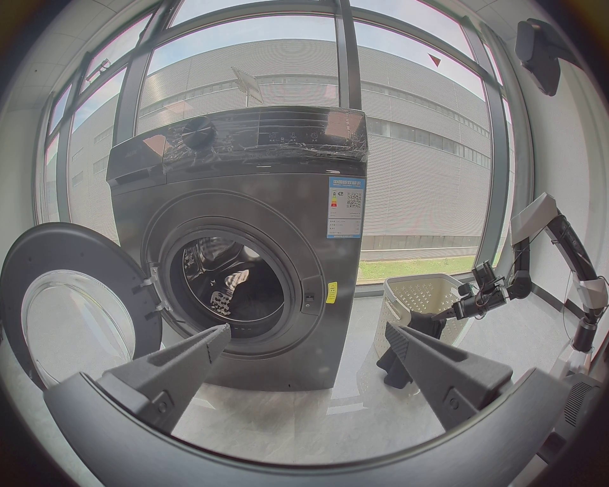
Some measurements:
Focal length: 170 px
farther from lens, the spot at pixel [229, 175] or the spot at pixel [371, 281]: The spot at pixel [371, 281].
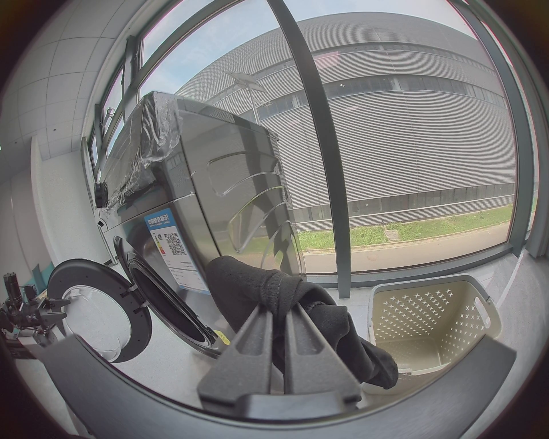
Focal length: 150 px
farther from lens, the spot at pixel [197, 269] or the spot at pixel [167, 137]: The spot at pixel [197, 269].
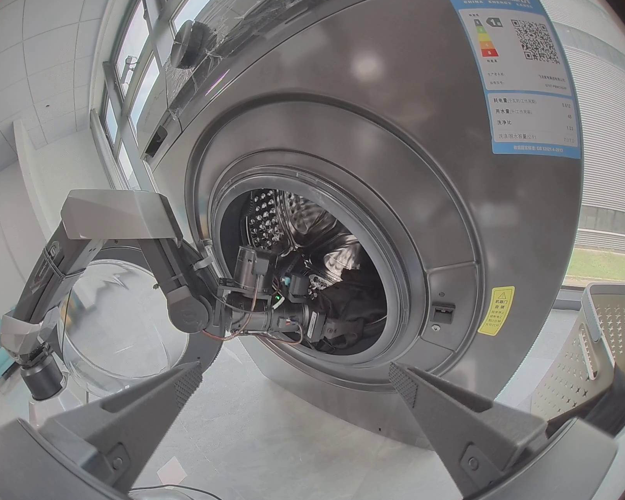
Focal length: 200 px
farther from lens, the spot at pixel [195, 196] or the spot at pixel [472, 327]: The spot at pixel [195, 196].
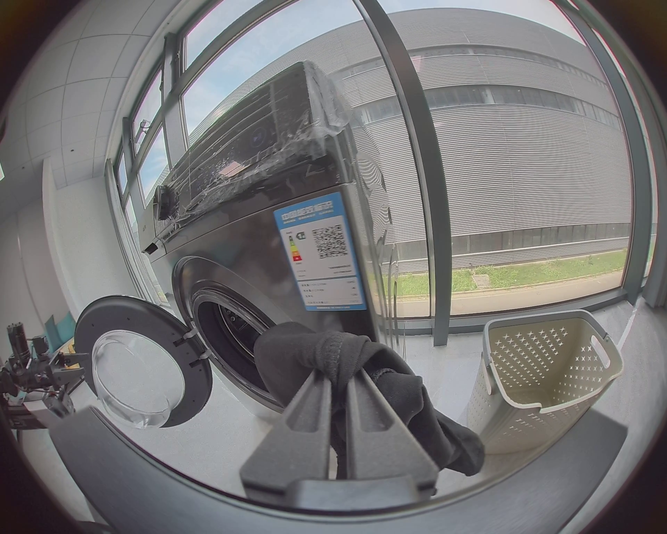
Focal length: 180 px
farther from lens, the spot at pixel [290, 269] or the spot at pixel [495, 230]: The spot at pixel [495, 230].
